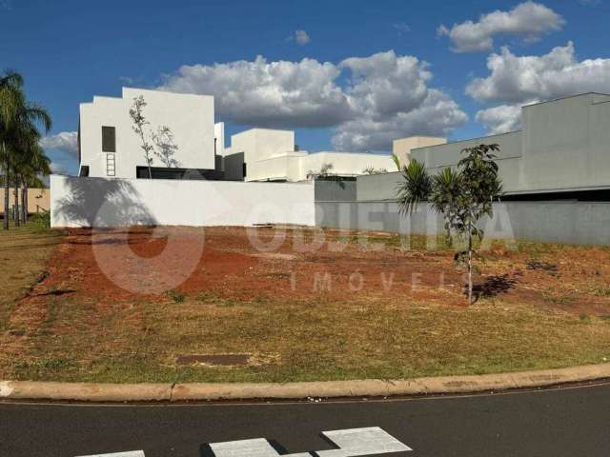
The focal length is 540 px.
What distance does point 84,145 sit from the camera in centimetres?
4075

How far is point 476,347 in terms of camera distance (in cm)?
735

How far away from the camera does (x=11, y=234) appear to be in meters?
26.8

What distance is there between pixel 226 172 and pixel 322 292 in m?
52.1

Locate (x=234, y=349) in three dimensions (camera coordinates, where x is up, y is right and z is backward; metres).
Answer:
(-1.56, -0.90, -6.98)

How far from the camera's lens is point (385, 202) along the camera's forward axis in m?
31.2

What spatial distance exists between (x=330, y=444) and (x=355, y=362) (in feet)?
7.37

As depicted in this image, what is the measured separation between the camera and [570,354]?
707 centimetres

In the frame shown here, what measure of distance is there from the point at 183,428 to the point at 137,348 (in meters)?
2.57

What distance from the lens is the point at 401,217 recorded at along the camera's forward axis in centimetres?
2973

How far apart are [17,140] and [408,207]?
19.9 metres

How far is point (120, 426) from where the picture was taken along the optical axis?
4605mm

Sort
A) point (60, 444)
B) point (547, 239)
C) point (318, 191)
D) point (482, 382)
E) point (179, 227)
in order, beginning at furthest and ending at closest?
1. point (318, 191)
2. point (179, 227)
3. point (547, 239)
4. point (482, 382)
5. point (60, 444)

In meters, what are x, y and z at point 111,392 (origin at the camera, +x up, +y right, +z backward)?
(-1.60, -1.88, -5.29)

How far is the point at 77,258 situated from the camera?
1628 cm

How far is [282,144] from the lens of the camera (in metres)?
60.8

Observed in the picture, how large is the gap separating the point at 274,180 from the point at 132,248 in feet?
118

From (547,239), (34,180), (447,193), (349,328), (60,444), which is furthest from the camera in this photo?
(34,180)

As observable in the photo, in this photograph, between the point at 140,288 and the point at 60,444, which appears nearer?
the point at 60,444

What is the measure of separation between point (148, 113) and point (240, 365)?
38.9 m

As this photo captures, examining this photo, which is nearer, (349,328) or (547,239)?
(349,328)

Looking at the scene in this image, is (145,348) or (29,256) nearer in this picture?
(145,348)

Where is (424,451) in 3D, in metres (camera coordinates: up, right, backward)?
(-1.72, 0.92, -4.20)
